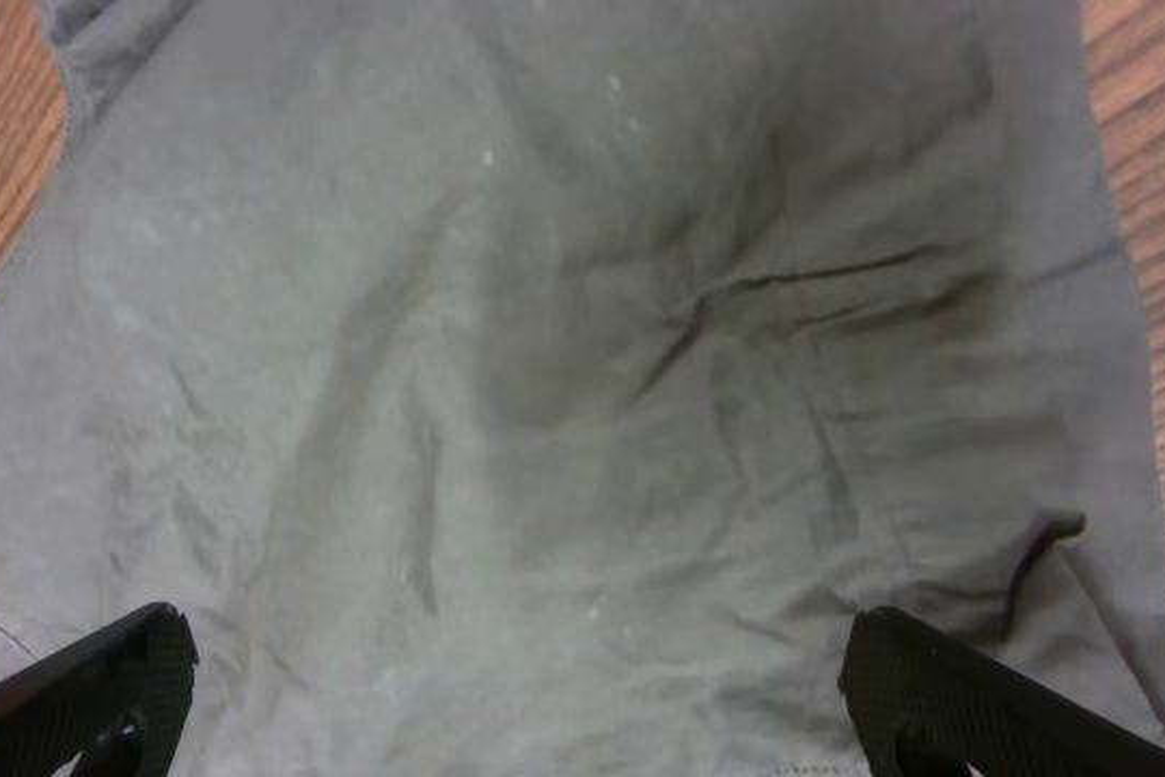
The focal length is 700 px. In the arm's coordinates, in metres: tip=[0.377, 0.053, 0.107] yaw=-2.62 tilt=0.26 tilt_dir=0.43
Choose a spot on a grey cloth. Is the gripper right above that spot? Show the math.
Grey cloth: pixel (546, 348)
Where the gripper would land: (627, 353)
Gap right in the image ≈ -0.023 m
Gap up in the image ≈ 0.000 m
Image right, in the arm's axes = (cos(yaw), sin(yaw)) = (cos(-2.62), sin(-2.62)) = (-0.867, -0.498)
Image up, in the arm's axes = (-sin(yaw), cos(yaw)) = (0.498, -0.867)
Move = gap right · image right + gap up · image up = -0.023 · (-0.867, -0.498) + 0.000 · (0.498, -0.867) = (0.020, 0.011) m
Goal = tip + move = (0.377, 0.053) + (0.020, 0.011) = (0.397, 0.064) m
Length of the move = √(0.020² + 0.011²) = 0.023 m
Lined up (within 0.02 m)? 0.023 ≥ 0.02, so no
